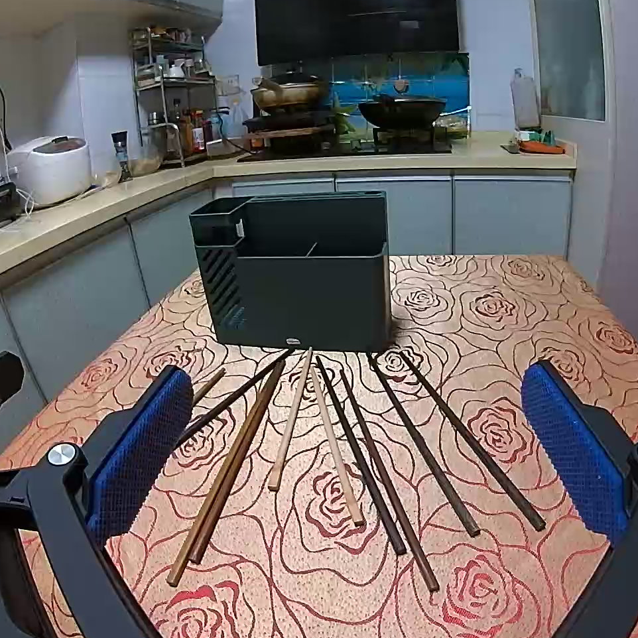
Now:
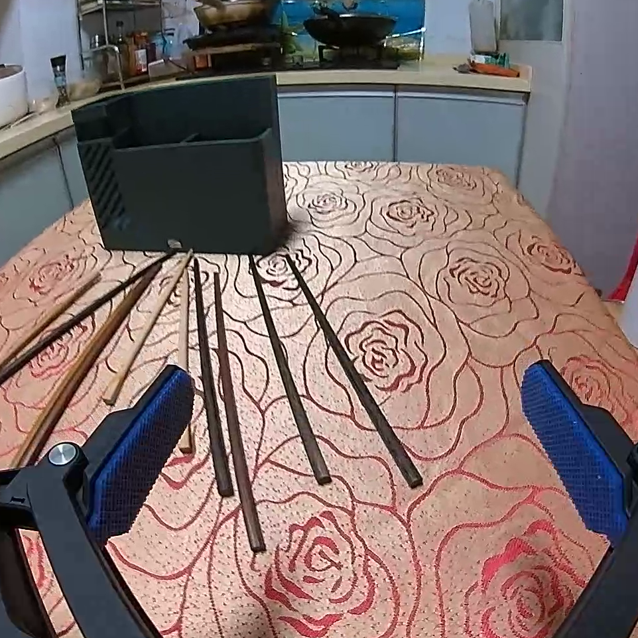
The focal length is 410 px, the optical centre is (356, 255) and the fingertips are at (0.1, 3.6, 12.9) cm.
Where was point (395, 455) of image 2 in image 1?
[523, 509]
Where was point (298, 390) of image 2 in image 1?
[440, 468]
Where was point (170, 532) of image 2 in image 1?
[358, 587]
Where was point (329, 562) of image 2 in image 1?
[487, 590]
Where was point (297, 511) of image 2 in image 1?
[458, 558]
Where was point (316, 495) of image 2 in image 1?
[470, 544]
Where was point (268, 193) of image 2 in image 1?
[385, 301]
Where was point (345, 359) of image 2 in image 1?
[472, 440]
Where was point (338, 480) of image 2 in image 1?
[485, 532]
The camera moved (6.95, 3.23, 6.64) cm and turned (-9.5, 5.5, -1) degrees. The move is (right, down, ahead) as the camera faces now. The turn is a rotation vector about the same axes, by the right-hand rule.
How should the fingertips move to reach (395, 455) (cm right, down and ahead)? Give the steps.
Match in image 1: (523, 509)
Lens distortion: too large to triangulate
Depth by eye ≈ 19.6 cm
Right of the camera ≈ 2.0 cm
Down from the camera ≈ 10.5 cm
From the fingertips = (right, down, depth) - fingertips = (2.0, 10.5, 19.6) - (0.1, 3.6, 12.9) = (1.9, 6.9, 6.7) cm
If I closed now, would that point be between the fingertips? no
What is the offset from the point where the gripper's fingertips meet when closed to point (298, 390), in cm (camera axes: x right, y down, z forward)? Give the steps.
Match in image 1: (440, 468)
Lens distortion: too large to triangulate
Depth by eye ≈ 24.2 cm
Right of the camera ≈ -3.6 cm
Down from the camera ≈ 8.3 cm
From the fingertips = (right, down, depth) - fingertips = (-3.6, 8.3, 24.2) - (0.1, 3.6, 12.9) = (-3.7, 4.7, 11.3) cm
If I closed now, would that point be between the fingertips? no
